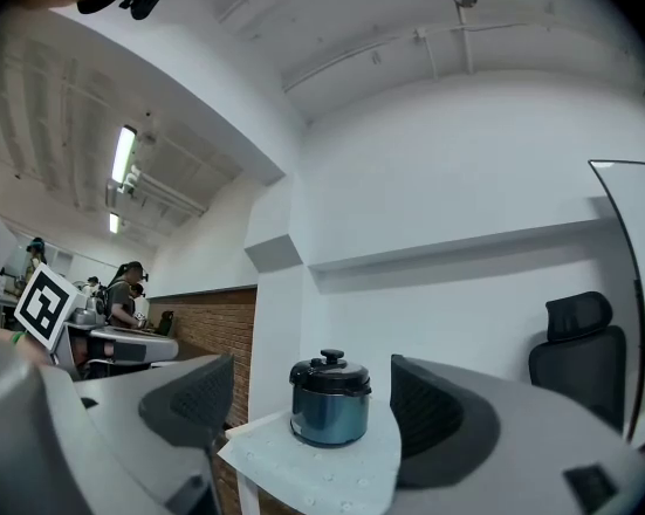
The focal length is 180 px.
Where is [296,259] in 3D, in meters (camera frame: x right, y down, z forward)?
(-0.149, 0.010, 1.013)

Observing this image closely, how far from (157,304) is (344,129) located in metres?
4.66

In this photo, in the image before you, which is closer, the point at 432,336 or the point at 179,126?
the point at 432,336

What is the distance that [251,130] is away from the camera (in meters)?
0.92

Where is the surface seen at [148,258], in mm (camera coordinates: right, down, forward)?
(-4547, -69, 3406)

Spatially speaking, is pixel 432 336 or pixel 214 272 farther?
pixel 214 272

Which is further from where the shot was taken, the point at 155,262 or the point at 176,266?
the point at 155,262

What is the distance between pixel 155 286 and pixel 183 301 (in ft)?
6.19

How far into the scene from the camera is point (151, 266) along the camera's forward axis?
347.3 centimetres

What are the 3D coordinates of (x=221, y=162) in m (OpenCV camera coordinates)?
(-1.281, -1.267, 1.954)

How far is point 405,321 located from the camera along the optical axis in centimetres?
81.5

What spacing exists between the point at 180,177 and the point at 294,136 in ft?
6.29

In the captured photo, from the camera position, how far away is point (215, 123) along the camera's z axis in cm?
76.3

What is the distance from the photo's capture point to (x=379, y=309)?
89.8cm

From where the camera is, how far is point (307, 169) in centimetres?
132.5

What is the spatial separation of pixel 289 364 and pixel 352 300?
1.635 ft

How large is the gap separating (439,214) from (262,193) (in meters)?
1.13

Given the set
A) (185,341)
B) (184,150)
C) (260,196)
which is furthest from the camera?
(185,341)

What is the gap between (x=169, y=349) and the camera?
149 mm

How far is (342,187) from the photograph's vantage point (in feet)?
3.54

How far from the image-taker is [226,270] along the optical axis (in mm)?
1528

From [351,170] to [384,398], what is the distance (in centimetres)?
132.7

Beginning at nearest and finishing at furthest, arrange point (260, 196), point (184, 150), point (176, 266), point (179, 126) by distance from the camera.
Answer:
point (260, 196) → point (179, 126) → point (184, 150) → point (176, 266)
